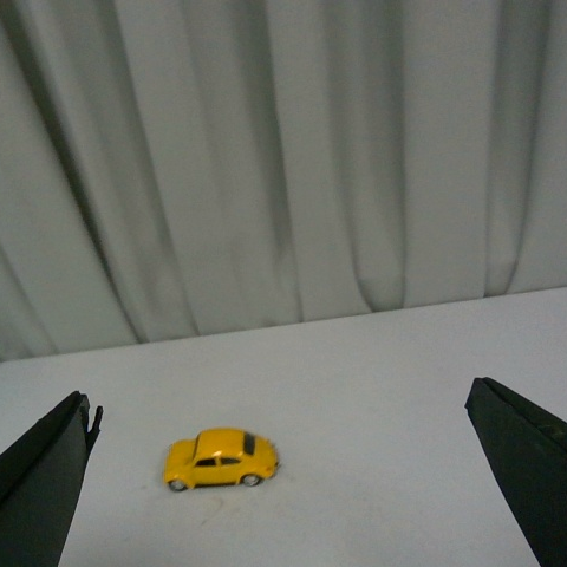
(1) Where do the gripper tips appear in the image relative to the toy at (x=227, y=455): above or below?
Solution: above
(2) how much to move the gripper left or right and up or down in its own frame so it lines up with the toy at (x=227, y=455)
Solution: 0.4 centimetres left, 26.4 centimetres down
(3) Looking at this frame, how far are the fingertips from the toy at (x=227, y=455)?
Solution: about 33.7 centimetres
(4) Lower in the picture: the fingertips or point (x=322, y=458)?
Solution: point (x=322, y=458)
